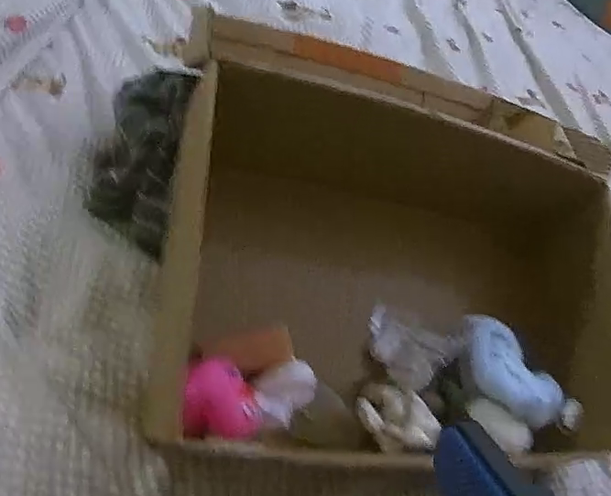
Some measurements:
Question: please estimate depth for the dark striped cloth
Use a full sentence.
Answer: The scene depth at the dark striped cloth is 0.359 metres.

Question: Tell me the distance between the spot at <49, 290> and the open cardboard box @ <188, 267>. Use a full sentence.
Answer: From the spot at <49, 290> to the open cardboard box @ <188, 267> it is 0.128 metres.

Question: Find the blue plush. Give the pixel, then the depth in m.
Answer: <513, 368>, 0.320 metres

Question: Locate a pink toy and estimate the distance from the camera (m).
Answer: <217, 397>, 0.272 metres

